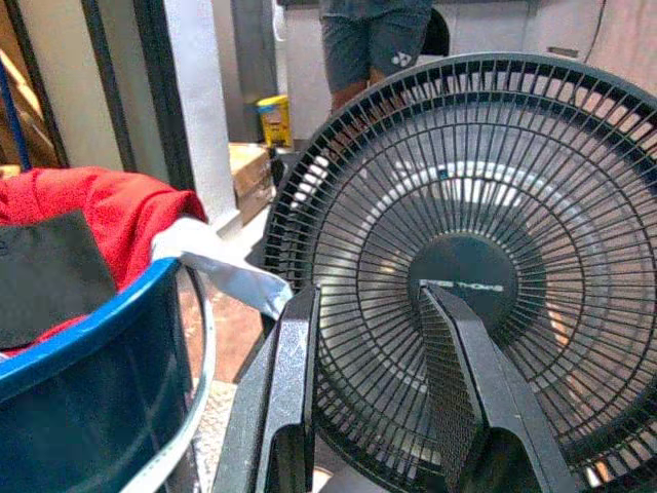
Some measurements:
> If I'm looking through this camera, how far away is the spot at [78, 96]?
0.952 m
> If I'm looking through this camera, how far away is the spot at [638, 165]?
0.271 m
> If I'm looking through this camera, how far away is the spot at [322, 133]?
0.314 m
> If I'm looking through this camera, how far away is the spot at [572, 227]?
0.288 m
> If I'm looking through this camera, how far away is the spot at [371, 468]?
0.322 m
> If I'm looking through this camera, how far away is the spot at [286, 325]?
0.085 m
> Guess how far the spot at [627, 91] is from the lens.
0.261 m
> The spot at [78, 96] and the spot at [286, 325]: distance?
1.091 m
